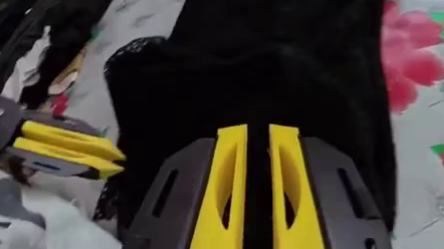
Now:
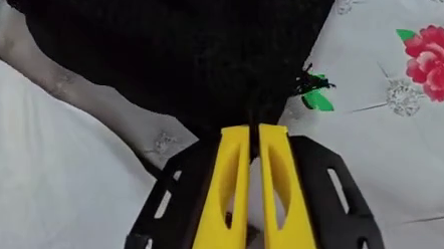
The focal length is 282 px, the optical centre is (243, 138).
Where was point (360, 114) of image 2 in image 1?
[418, 236]
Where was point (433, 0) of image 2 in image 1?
out of view
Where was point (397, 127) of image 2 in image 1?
out of view
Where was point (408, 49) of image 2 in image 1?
out of view
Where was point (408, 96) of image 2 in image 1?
out of view
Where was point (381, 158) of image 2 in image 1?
out of view
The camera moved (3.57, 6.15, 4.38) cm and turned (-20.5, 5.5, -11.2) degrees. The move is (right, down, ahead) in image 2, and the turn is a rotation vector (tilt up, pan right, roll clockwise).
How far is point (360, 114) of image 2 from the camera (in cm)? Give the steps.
Match in image 1: (418, 236)
Lens distortion: too large to triangulate
Depth: about 26.6 cm
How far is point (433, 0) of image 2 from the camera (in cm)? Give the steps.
Match in image 1: out of view, so can't triangulate
Depth: about 26.2 cm
